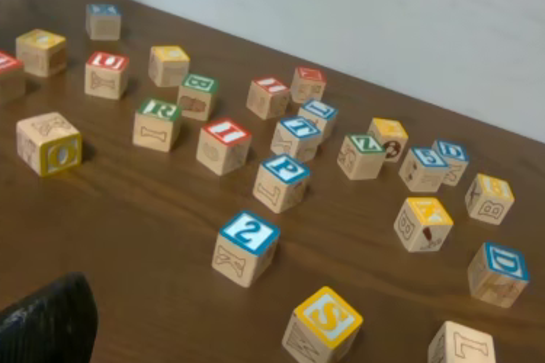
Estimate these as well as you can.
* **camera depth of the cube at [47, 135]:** 12.5 in.
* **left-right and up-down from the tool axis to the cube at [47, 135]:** 7.4 in left, then 2.4 in down.
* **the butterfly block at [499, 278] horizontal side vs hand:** Right.
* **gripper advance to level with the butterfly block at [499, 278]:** 7.5 in.
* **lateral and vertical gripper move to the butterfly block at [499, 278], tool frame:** 4.9 in right, then 6.2 in down.
